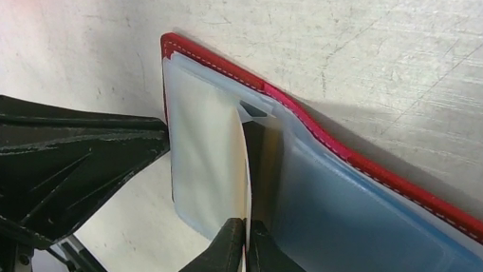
how much distance between gripper fingers and the card holder at (x=252, y=157)
=> 2.8cm.
